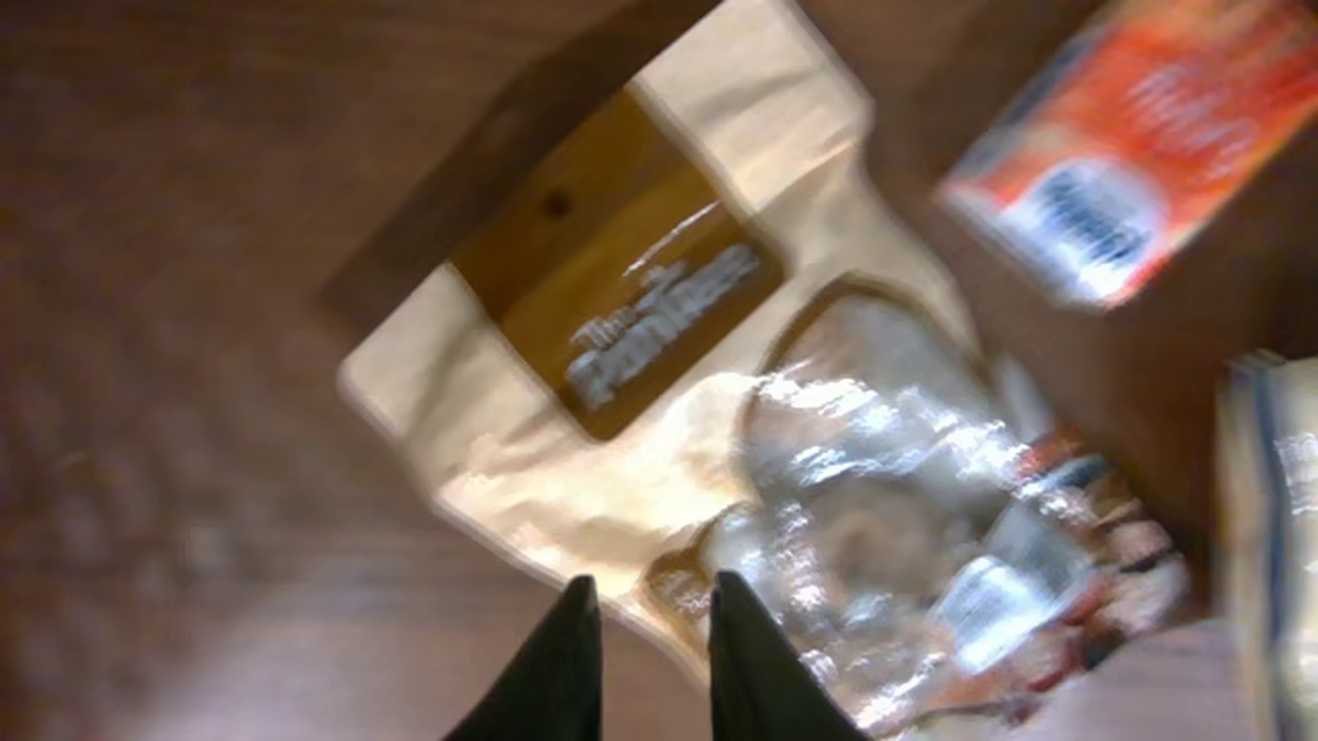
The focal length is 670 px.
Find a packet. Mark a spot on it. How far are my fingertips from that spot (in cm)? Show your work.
Where the fingertips would meet: pixel (653, 608), depth ≈ 9.5 cm
Packet: pixel (1164, 103), depth ≈ 15.8 cm
Ahead = object depth - fingertip depth = 15.8 - 9.5 = 6.3 cm
Right of the fingertips ≈ 12.1 cm
Down from the fingertips ≈ -9.8 cm
Straight-line distance = sqrt(ahead^2 + right^2 + down^2) = sqrt(6.3^2 + 12.1^2 + (-9.8)^2) = 16.8 cm
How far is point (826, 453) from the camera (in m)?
0.183
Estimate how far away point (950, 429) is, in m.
0.193
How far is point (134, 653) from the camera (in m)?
0.235
